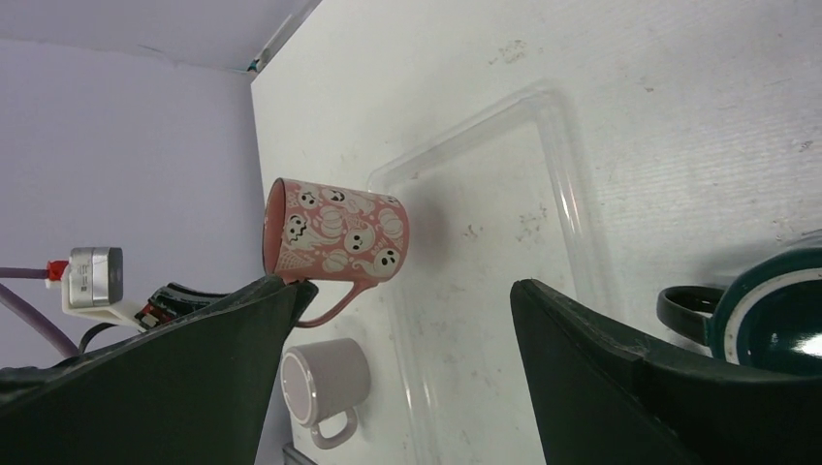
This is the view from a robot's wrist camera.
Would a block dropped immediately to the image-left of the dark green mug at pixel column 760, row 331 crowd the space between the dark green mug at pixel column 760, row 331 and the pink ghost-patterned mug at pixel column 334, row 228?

yes

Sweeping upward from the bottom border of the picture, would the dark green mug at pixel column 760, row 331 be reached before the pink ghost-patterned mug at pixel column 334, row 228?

yes

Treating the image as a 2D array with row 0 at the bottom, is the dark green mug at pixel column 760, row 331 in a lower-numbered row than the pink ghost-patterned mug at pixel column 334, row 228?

yes

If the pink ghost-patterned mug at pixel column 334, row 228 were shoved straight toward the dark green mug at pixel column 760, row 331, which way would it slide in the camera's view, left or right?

right

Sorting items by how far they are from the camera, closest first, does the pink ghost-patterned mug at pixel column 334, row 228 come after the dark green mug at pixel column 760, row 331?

yes

